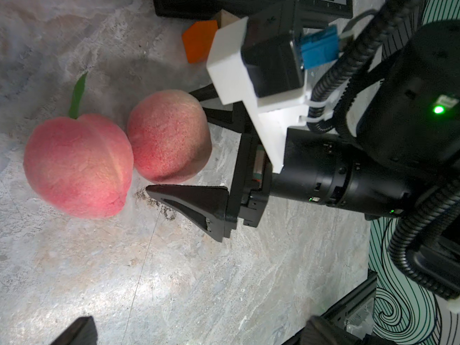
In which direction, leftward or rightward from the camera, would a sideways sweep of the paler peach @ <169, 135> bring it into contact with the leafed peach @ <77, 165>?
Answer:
leftward
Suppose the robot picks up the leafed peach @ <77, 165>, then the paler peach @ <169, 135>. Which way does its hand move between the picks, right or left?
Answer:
right
